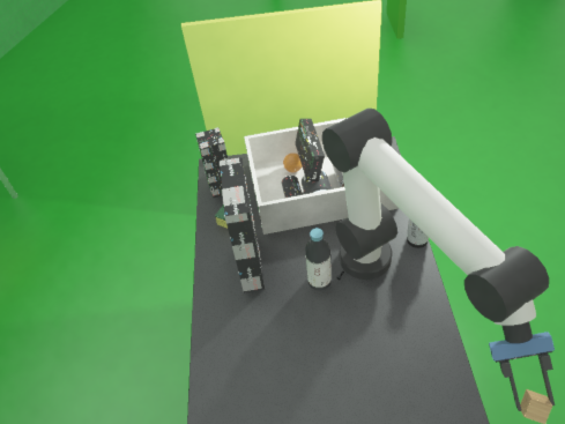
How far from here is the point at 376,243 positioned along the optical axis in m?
1.355

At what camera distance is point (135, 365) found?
2.097 meters

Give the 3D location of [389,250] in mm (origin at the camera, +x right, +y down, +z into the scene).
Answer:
(285, 101, 1453)

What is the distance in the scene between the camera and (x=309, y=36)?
189.5 cm

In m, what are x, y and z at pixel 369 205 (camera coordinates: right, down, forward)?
(0.205, -0.017, 1.293)

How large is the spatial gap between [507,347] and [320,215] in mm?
638

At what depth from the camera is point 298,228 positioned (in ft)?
5.178

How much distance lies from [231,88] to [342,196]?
749 mm

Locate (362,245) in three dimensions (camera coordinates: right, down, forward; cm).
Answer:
(19.4, 8.1, 133.4)

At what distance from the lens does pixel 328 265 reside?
136.9cm

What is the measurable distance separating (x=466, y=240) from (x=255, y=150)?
82.3cm

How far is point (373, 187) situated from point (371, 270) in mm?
254

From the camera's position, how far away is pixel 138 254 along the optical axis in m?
2.464

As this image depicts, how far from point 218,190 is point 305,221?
296 mm

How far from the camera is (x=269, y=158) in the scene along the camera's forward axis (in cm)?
175.7

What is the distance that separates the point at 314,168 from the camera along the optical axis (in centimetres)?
153.7

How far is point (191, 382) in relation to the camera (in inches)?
50.74
